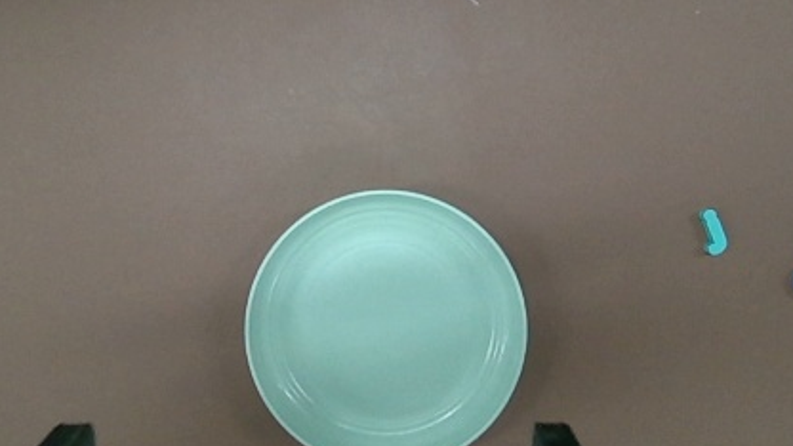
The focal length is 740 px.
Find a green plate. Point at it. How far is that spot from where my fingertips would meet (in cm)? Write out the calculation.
Where the fingertips would meet: at (316, 439), depth ≈ 16.4 cm
Green plate: at (384, 309), depth ≈ 54.0 cm
Ahead = object depth - fingertip depth = 54.0 - 16.4 = 37.6 cm
Right of the fingertips ≈ 2.6 cm
Down from the fingertips ≈ 4.7 cm
Distance = √(ahead² + right² + down²) = √(37.6² + 2.6² + 4.7²) = 38.0 cm
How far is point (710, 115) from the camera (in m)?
0.538
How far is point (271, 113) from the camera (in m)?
0.546
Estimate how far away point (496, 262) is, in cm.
52.6
